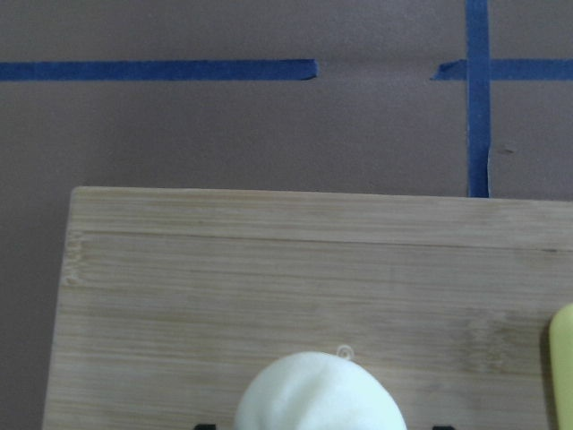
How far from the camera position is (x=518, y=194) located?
0.175m

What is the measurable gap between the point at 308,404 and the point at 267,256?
5.8 centimetres

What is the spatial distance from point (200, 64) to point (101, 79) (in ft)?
0.161

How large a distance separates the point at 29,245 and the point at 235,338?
0.109 metres

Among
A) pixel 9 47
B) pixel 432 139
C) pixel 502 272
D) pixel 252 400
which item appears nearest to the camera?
pixel 252 400

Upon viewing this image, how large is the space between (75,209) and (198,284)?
6.2 centimetres

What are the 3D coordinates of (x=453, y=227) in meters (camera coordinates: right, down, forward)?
(0.064, 0.006, 0.160)

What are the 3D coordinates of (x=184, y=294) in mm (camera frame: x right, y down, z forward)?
(-41, 32, 164)

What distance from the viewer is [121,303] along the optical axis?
165mm

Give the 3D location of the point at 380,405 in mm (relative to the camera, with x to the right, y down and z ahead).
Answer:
(29, 60, 130)

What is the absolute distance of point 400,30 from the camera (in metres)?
0.191

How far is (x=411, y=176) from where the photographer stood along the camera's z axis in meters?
0.180

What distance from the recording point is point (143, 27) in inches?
7.97

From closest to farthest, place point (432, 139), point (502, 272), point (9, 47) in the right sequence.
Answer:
point (502, 272) < point (432, 139) < point (9, 47)

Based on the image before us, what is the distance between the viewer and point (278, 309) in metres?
0.160

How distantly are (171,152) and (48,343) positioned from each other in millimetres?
101

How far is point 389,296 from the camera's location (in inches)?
6.19

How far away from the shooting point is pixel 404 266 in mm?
159

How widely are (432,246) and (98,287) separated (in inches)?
5.24

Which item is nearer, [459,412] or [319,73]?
[459,412]

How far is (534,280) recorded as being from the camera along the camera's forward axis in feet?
0.504

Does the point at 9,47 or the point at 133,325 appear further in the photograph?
the point at 9,47

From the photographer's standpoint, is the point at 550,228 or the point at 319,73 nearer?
the point at 550,228
